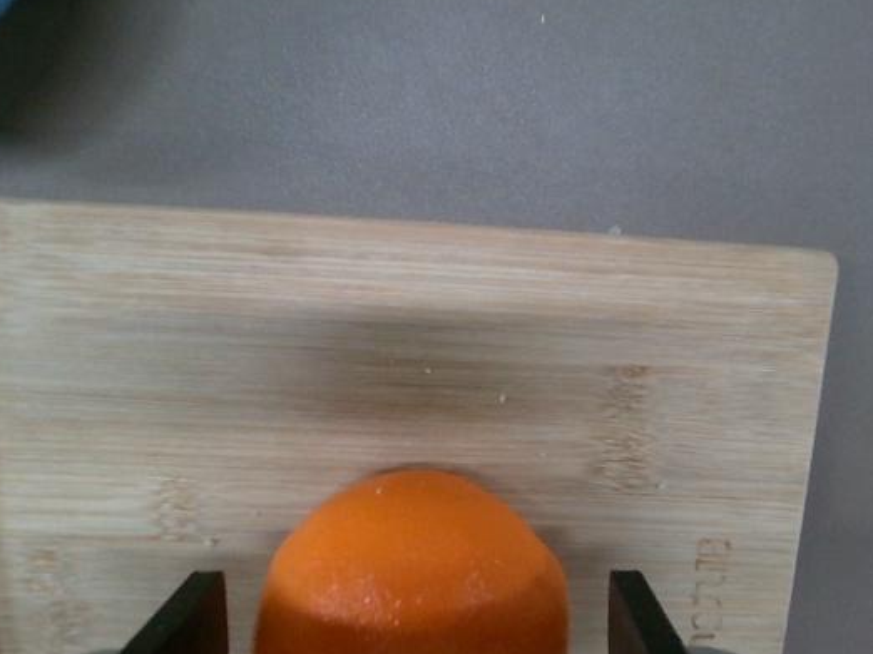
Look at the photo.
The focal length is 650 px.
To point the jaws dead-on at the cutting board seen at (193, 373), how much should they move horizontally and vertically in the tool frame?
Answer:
Left 61 mm, then up 52 mm
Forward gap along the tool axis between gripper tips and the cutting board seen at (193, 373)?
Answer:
13 mm
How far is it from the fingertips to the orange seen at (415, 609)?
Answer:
34 mm
